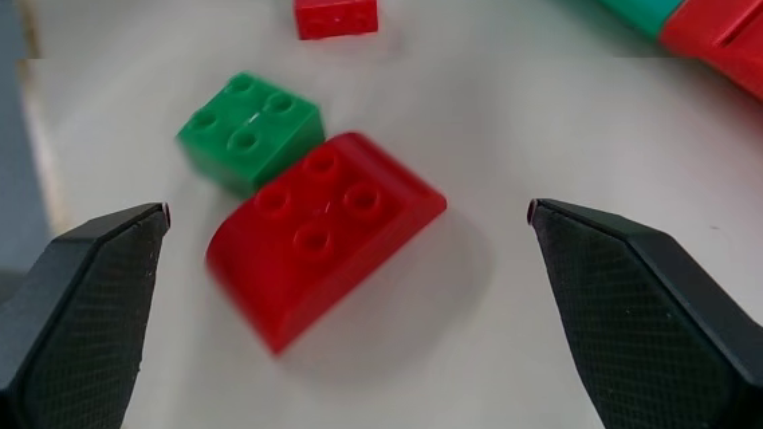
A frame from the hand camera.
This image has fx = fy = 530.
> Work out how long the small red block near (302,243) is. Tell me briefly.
Looks like 0.056 m.
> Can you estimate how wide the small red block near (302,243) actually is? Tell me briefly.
Somewhere near 0.034 m.
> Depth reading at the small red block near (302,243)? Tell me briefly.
About 0.130 m from the camera.
